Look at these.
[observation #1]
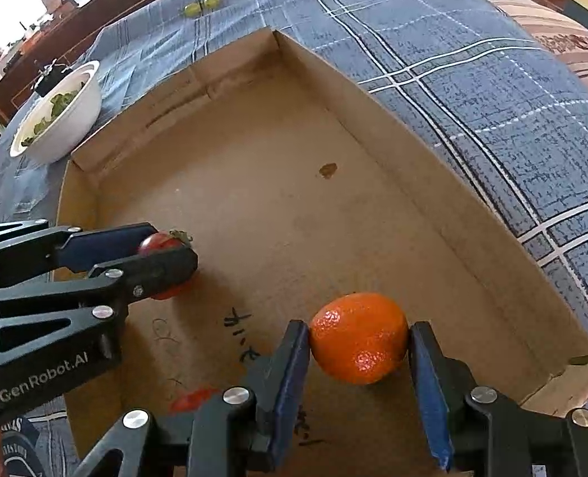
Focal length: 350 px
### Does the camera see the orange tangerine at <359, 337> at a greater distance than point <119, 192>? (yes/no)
no

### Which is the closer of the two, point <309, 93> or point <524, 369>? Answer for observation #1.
point <524, 369>

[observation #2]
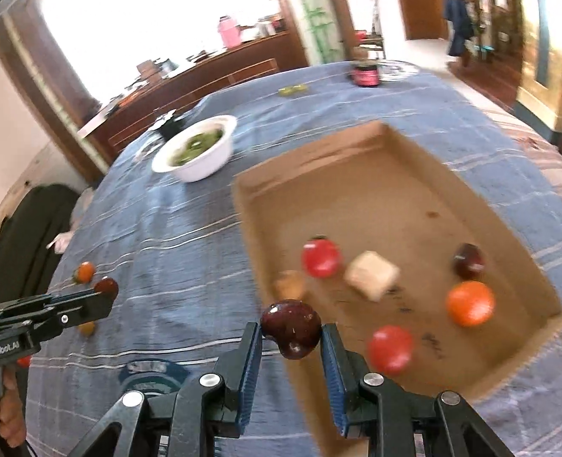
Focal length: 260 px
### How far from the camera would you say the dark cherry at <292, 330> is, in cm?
approx. 11.1 centimeters

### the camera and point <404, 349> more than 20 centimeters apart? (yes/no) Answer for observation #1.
no

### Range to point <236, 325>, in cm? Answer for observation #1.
approx. 16.2 centimeters

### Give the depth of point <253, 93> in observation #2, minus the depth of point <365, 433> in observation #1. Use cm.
45.5 centimeters

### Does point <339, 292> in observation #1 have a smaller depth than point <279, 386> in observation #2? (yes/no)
yes

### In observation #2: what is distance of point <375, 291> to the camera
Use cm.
approx. 18.2 centimeters

